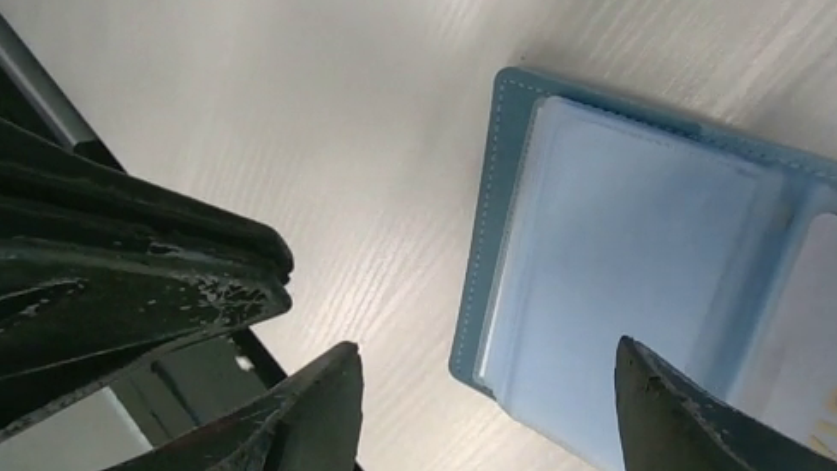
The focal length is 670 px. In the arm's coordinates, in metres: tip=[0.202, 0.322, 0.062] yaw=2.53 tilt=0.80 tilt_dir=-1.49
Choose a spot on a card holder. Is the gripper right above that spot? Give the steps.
Card holder: at (646, 223)
Going straight down, the gripper lands at: (574, 302)
Gap right in the image ≈ 0.019 m
Gap up in the image ≈ 0.025 m
Image right, in the arm's axes = (cos(yaw), sin(yaw)) = (cos(2.53), sin(2.53)) = (-0.819, 0.574)
Image up, in the arm's axes = (-sin(yaw), cos(yaw)) = (-0.574, -0.819)
Move = gap right * image right + gap up * image up = 0.019 * (-0.819, 0.574) + 0.025 * (-0.574, -0.819) = (-0.030, -0.010) m
Goal = tip + move = (0.202, 0.322) + (-0.030, -0.010) = (0.172, 0.312) m
Distance to move = sqrt((-0.030)^2 + (-0.010)^2) = 0.032 m
Lined up (within 0.02 m)? 0.032 >= 0.02, so no
